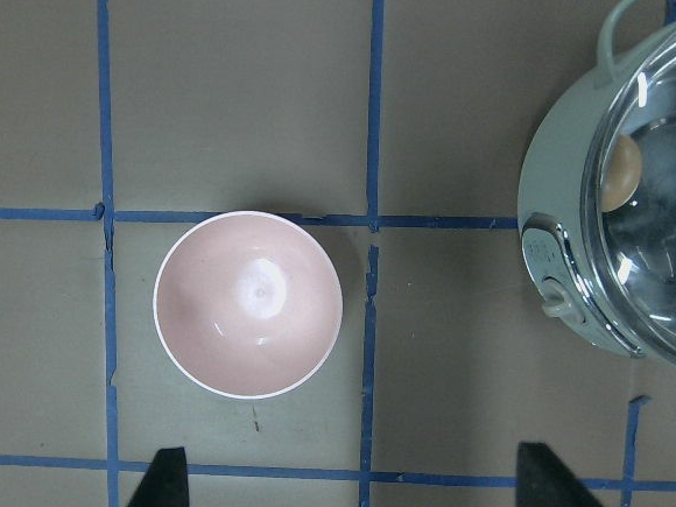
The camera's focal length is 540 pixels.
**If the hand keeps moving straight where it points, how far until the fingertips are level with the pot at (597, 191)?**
About 19.4cm.

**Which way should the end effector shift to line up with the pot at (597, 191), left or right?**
Right.

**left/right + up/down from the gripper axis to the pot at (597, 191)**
17.4cm right / 8.5cm up.

